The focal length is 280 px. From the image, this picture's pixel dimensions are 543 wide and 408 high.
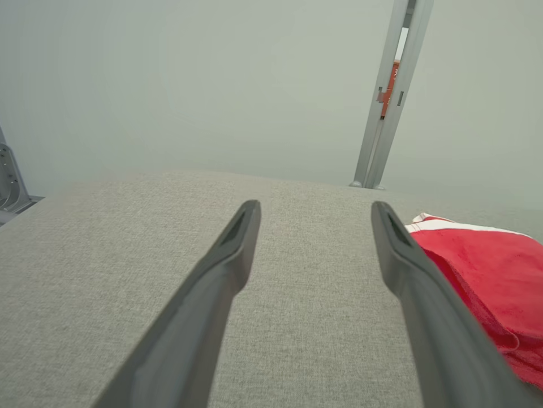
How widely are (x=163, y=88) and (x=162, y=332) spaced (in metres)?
0.76

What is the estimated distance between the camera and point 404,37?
0.59 meters

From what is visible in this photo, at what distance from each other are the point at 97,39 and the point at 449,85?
33.26 inches

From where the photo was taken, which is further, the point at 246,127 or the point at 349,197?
the point at 246,127

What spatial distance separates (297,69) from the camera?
646 mm

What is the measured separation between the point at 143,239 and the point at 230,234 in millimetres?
252

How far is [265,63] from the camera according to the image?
0.65 metres

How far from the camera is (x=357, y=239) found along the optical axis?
1.058 ft

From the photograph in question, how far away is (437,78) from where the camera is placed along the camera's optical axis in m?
0.61

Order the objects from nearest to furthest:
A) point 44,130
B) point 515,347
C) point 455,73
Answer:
point 515,347 < point 455,73 < point 44,130

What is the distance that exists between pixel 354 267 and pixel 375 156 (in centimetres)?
52.4

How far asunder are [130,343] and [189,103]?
0.62 metres

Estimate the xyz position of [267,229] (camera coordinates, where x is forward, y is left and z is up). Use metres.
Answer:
(0.331, 0.004, -0.030)

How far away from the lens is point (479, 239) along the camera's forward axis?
0.25 metres

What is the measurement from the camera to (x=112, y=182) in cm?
42.8

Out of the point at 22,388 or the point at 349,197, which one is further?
the point at 349,197

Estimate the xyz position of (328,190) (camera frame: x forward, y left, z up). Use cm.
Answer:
(44.5, -9.4, 2.2)

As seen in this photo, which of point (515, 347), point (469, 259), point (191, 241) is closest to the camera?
point (515, 347)

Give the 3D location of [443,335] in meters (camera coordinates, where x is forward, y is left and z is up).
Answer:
(0.058, -0.039, -0.030)

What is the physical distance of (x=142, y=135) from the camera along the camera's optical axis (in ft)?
2.54

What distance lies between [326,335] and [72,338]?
0.626ft

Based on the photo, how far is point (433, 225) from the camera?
0.27 metres

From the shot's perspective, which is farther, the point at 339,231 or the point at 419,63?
the point at 419,63
